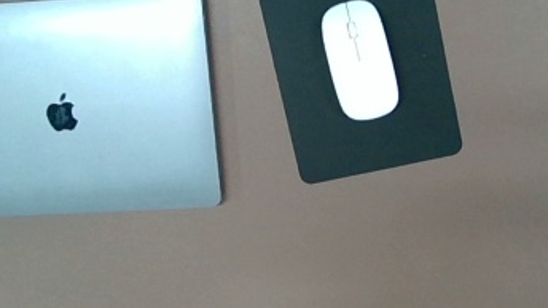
Give your best guess for how wide the white mouse at [354, 39] is. [millimetres]
=> 57 mm.
What would a ruler say the white mouse at [354, 39] is, lengthwise? [millimetres]
=> 113 mm.
distance camera the silver laptop at [53, 106]
[millimetres]
=> 608 mm.
